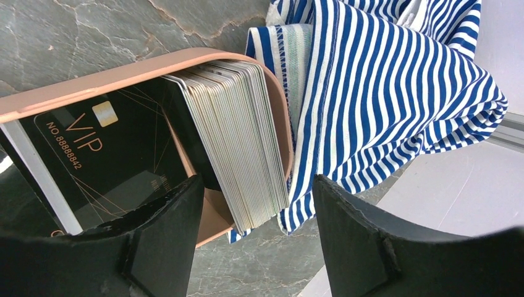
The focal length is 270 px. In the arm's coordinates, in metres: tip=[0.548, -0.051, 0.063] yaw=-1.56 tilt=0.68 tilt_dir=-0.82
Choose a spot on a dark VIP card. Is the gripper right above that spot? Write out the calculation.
Dark VIP card: pixel (104, 143)
Spot straight below the gripper: (257, 179)
Offset right in the image ≈ -0.070 m
Offset up in the image ≈ 0.025 m
Image right, in the arm's axes = (cos(yaw), sin(yaw)) = (cos(-1.56), sin(-1.56)) = (0.011, -1.000)
Image up, in the arm's axes = (-sin(yaw), cos(yaw)) = (1.000, 0.011)
Move = offset right × image right + offset up × image up = -0.070 × (0.011, -1.000) + 0.025 × (1.000, 0.011) = (0.024, 0.070) m
New position = tip + move = (0.548, -0.051) + (0.024, 0.070) = (0.572, 0.019) m
Distance to move = √(0.024² + 0.070²) = 0.074 m
Lined up (within 0.02 m)? 0.074 ≥ 0.02, so no
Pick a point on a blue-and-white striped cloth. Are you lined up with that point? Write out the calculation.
Blue-and-white striped cloth: pixel (393, 98)
Spot straight below the gripper: (257, 179)
Offset right in the image ≈ 0.114 m
Offset up in the image ≈ 0.030 m
Image right, in the arm's axes = (cos(yaw), sin(yaw)) = (cos(-1.56), sin(-1.56)) = (0.011, -1.000)
Image up, in the arm's axes = (-sin(yaw), cos(yaw)) = (1.000, 0.011)
Move = offset right × image right + offset up × image up = 0.114 × (0.011, -1.000) + 0.030 × (1.000, 0.011) = (0.031, -0.114) m
New position = tip + move = (0.548, -0.051) + (0.031, -0.114) = (0.579, -0.165) m
Distance to move = √(0.031² + (-0.114)²) = 0.118 m
Lined up (within 0.02 m)? 0.118 ≥ 0.02, so no
